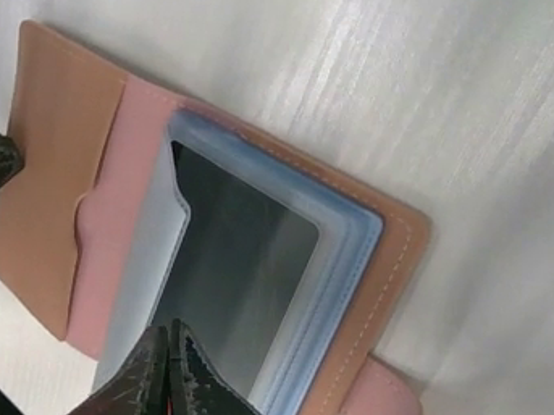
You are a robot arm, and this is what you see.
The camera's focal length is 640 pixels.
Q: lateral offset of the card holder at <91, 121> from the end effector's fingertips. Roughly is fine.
3 cm to the left
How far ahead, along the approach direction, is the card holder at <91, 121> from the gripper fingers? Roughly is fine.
9 cm
